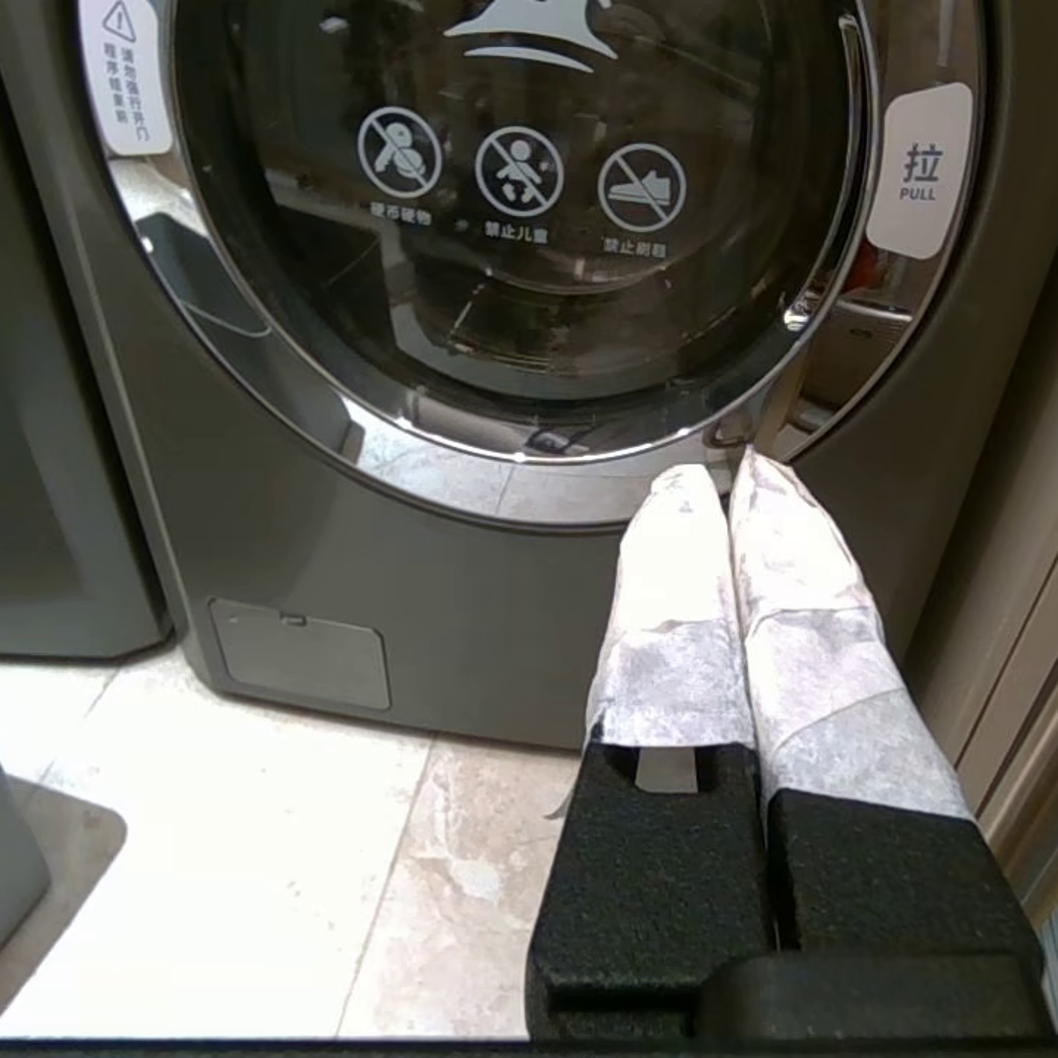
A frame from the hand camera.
How long do you think the label at (932,115) is?
=> 9.5 cm
Give your best guess for how wide the label at (932,115) is.
=> 5.2 cm
How far away from the viewer does the label at (932,115) sit?
=> 54.8 cm
